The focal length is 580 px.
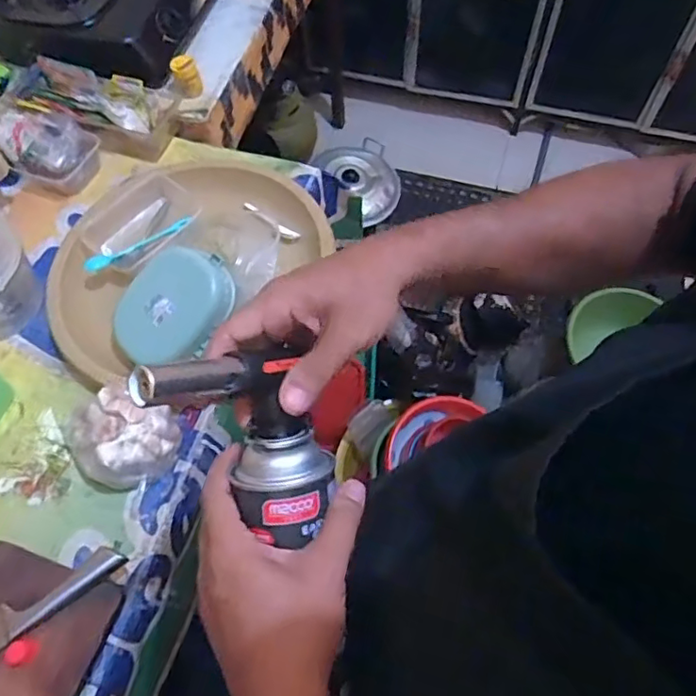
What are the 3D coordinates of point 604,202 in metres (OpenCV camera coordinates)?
(0.178, -0.102, 0.393)

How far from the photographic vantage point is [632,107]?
5.515ft

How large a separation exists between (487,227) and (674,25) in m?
1.513

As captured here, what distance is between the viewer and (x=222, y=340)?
342 mm

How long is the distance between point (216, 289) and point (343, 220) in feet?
1.344

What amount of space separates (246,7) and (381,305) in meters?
1.131

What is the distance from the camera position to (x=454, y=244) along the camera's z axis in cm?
37.4

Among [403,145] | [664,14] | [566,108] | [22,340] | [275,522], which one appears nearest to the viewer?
[275,522]

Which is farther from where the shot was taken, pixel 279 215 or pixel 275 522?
pixel 279 215

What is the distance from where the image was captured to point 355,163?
5.273 ft

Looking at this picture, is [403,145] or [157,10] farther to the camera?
[403,145]

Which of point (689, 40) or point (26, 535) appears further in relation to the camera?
point (689, 40)

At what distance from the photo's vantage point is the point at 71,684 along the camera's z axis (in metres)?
0.650

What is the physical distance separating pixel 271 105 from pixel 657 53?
108.1cm

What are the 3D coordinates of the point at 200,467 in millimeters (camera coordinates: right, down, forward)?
(-196, 157, 787)

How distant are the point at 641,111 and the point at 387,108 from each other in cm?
80.7

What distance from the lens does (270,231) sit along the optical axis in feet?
3.056

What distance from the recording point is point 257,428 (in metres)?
0.360

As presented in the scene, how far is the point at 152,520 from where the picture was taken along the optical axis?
745mm

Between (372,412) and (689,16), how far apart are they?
4.231 ft

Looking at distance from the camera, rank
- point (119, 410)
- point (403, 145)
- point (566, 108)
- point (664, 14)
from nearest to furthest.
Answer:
point (119, 410)
point (664, 14)
point (566, 108)
point (403, 145)

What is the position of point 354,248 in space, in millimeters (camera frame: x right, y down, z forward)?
(4, -64, 366)

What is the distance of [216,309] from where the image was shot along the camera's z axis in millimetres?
795
